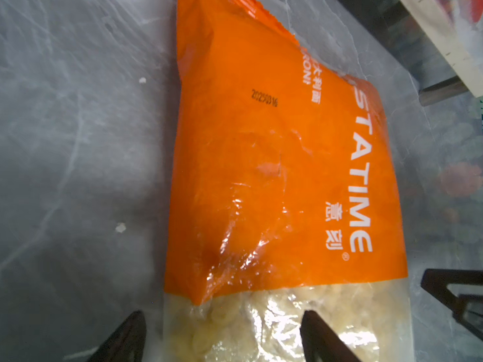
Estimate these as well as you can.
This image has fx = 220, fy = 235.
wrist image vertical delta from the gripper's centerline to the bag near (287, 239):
up by 2 cm
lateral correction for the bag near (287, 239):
right
